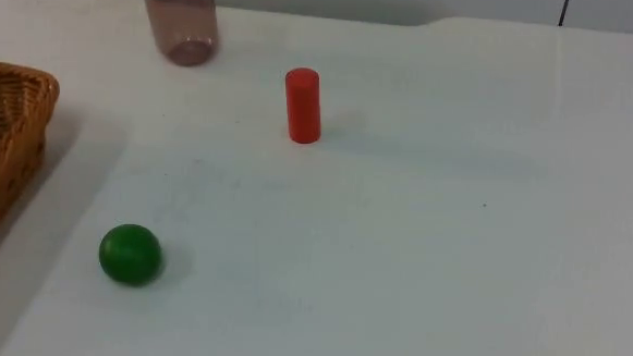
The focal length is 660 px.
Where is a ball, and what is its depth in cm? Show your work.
Location: (132, 254)
Edges: (98, 255), (162, 255)
Apparent size = 162 - 98 = 64 px
True size ≈ 4.5 cm
Depth = focal length × true size / apparent size = 660 × 4.5 / 64 = 46.4 cm
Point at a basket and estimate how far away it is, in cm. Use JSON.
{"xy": [16, 105], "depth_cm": 58.3}
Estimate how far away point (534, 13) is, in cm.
72.1
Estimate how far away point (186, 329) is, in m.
0.470
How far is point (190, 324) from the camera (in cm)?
47.2
